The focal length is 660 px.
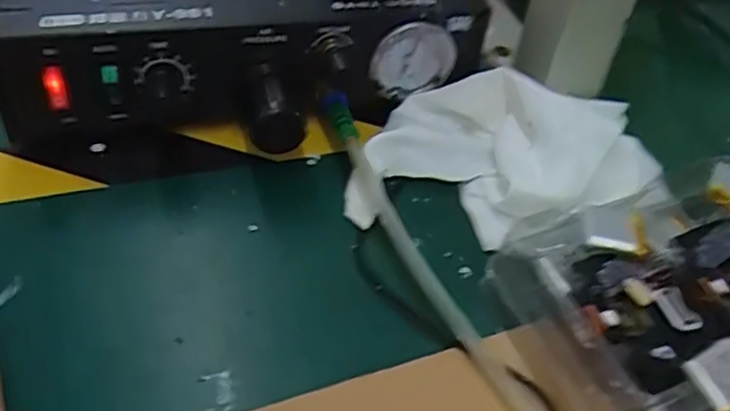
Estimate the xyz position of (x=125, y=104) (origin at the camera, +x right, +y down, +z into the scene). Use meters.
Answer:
(-0.113, -0.048, 0.313)

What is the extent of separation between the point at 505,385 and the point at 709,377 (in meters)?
0.07

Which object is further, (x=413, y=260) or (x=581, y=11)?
(x=581, y=11)

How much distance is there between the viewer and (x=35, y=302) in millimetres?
265

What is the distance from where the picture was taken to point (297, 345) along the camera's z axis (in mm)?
259

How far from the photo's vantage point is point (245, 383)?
0.814 ft

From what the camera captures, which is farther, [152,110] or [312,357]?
[152,110]

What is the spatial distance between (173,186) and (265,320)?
88mm

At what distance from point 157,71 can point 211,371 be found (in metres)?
0.14

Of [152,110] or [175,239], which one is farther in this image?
[152,110]

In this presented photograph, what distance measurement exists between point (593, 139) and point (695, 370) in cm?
13.5

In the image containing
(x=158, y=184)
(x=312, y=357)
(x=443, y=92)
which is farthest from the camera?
(x=443, y=92)

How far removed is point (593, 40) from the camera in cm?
35.1

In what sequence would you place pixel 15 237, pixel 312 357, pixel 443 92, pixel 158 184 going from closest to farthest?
pixel 312 357
pixel 15 237
pixel 158 184
pixel 443 92

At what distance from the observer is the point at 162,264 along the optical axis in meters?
0.28

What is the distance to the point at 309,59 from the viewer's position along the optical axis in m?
0.32

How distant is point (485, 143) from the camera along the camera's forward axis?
0.35 metres

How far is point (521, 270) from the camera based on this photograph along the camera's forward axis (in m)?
0.28

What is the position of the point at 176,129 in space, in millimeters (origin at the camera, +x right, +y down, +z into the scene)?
(-95, -38, 333)

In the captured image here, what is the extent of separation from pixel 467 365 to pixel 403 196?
99 millimetres

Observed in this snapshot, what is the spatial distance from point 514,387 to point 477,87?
0.17m

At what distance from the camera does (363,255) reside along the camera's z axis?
295 millimetres

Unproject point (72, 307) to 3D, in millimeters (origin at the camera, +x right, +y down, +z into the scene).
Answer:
(-118, 41, 266)
